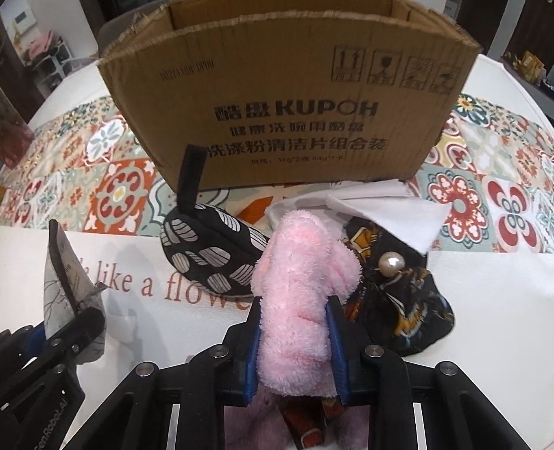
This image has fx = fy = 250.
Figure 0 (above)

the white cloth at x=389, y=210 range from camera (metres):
0.16
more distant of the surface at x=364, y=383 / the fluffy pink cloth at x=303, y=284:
fluffy pink cloth at x=303, y=284
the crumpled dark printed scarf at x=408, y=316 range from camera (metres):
0.11
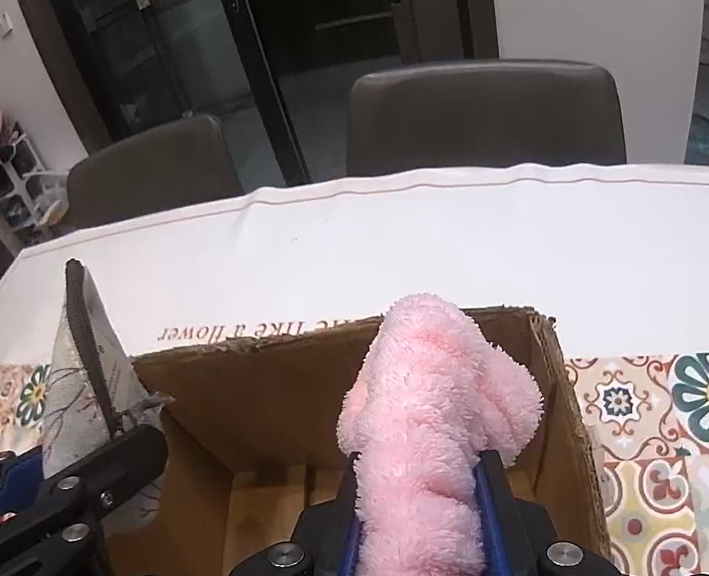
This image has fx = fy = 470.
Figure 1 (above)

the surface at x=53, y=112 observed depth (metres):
1.56
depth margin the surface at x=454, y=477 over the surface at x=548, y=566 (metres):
0.03
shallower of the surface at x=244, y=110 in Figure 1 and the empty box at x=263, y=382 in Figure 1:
empty box at x=263, y=382 in Figure 1
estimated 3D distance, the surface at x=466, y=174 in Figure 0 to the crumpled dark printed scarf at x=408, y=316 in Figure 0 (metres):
0.22
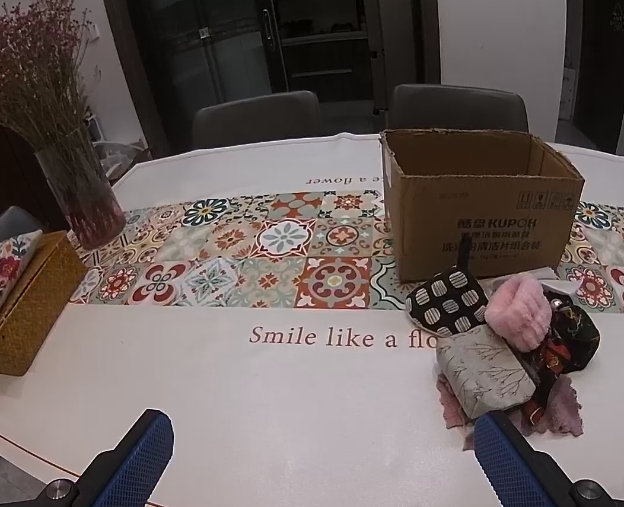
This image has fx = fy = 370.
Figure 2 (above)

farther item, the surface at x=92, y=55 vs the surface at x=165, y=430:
surface at x=92, y=55
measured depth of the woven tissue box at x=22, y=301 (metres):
0.45
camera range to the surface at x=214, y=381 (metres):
0.38
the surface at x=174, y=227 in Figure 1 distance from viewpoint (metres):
0.67
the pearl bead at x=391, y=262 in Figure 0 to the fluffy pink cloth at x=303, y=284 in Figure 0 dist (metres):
0.08
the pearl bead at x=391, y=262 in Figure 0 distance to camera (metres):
0.14
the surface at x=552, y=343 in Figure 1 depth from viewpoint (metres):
0.19
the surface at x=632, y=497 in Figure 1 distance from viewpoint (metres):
0.25
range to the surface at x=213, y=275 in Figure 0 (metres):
0.17
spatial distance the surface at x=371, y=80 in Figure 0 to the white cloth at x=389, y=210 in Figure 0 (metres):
0.09
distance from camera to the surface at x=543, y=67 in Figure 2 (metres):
1.27
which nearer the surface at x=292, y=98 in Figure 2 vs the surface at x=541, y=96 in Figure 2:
surface at x=292, y=98 in Figure 2
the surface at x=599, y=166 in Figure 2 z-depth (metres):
0.69
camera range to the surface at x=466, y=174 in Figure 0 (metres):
0.22
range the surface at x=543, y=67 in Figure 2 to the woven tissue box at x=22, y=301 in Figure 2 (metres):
1.95
